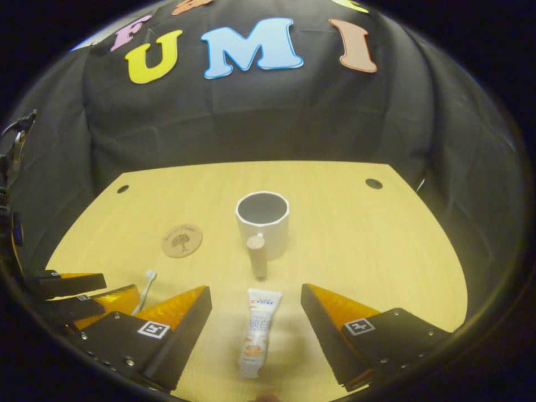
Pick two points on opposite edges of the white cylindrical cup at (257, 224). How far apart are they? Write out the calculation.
Physical size ≈ 6.5 cm
Endpoints: (238, 223), (287, 227)
Size in the image = √((287 - 238)² + (227 - 223)²) = 49 px
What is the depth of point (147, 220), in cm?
38.6
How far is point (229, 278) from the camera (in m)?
0.260
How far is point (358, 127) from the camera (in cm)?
51.0
